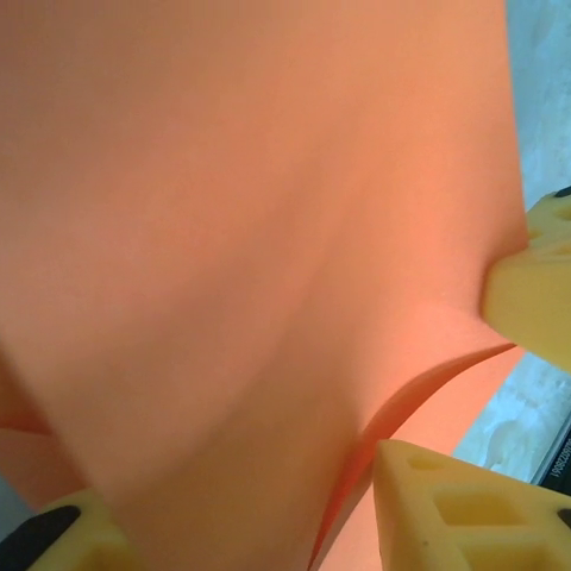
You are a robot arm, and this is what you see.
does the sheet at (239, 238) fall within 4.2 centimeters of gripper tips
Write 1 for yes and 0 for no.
0
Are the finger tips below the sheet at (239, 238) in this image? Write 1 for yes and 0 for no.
1
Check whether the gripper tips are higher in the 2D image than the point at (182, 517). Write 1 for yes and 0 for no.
1
